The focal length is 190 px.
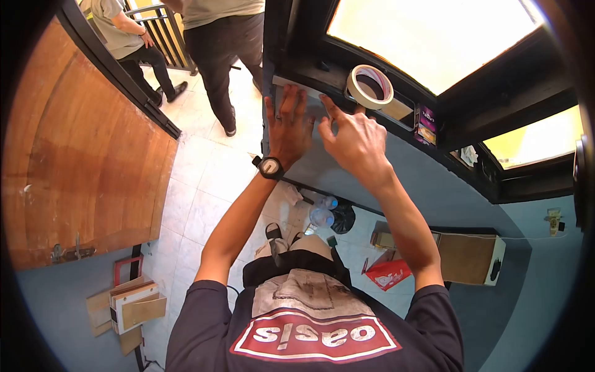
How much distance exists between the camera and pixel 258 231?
4.412 feet

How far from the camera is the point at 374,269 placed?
132.3 centimetres

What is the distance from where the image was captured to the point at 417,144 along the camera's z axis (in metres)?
0.36

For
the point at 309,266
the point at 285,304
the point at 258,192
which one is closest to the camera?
the point at 285,304

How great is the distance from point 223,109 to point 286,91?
96.6cm

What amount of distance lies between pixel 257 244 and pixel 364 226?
0.85 m

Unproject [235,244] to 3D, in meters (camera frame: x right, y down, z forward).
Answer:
(-0.122, 0.122, 0.360)

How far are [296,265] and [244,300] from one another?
210mm

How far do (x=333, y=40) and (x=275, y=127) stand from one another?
223 millimetres

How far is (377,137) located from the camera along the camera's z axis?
27.5 cm

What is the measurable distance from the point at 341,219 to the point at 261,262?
3.100 feet

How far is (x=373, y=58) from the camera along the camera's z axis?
0.972ft

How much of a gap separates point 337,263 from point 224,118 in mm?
1151

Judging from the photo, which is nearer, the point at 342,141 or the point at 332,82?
the point at 342,141

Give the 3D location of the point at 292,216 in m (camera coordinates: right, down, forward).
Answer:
(-0.031, 0.237, 1.418)

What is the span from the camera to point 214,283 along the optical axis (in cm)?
26.8

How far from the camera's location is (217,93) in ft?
3.20

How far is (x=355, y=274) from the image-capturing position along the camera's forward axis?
1.43m

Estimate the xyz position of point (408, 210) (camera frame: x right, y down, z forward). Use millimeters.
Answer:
(182, 43, 272)

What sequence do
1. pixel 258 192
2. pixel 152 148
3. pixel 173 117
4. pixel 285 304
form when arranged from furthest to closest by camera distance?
pixel 173 117 → pixel 152 148 → pixel 258 192 → pixel 285 304

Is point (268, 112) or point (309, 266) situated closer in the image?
point (268, 112)

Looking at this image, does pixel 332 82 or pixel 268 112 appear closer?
pixel 332 82

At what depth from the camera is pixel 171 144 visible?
1225 millimetres
